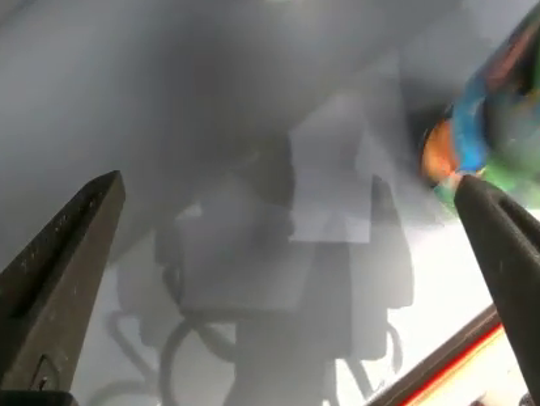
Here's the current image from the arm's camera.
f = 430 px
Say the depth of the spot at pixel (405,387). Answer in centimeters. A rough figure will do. approx. 18 centimeters
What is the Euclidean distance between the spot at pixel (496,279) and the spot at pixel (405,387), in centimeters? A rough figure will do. approx. 9 centimeters
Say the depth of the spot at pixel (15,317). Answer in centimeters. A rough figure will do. approx. 8 centimeters
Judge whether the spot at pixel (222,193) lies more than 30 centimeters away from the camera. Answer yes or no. no
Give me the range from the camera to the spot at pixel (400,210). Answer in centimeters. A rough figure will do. approx. 19 centimeters
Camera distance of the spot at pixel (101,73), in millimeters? approx. 227 millimeters
